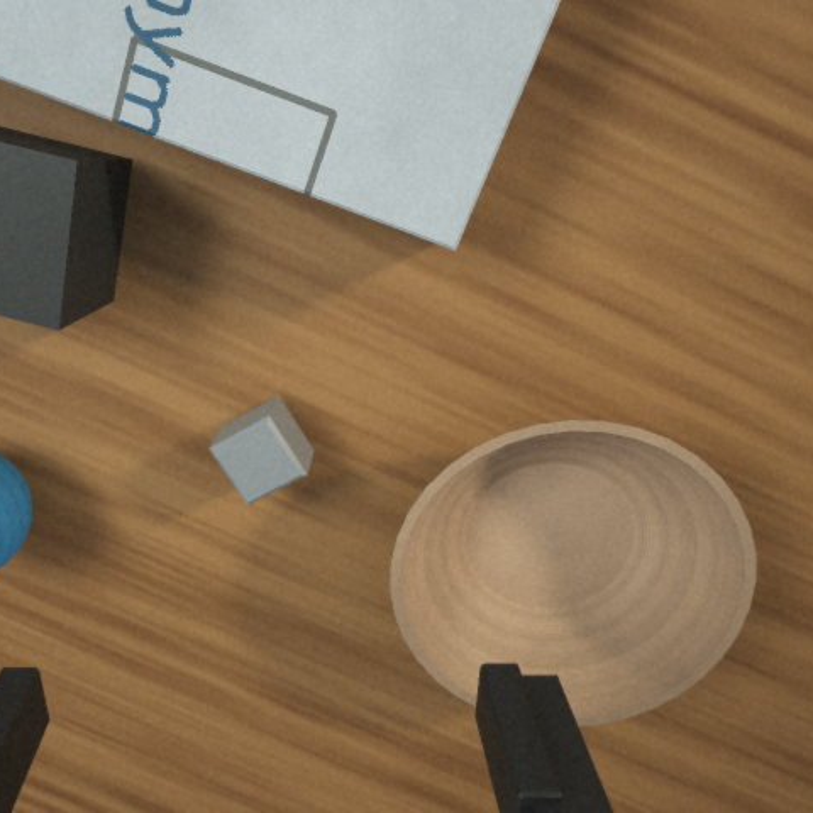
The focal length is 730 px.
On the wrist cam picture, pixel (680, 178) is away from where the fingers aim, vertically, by seven centimetres up.
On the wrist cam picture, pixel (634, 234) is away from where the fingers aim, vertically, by six centimetres up.
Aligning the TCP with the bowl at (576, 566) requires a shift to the right.
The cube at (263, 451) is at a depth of twenty-one centimetres.
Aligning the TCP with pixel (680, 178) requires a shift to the right.
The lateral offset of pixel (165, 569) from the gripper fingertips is four centimetres left.
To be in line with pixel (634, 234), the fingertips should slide ten centimetres right.
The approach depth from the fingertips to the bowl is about ten centimetres.
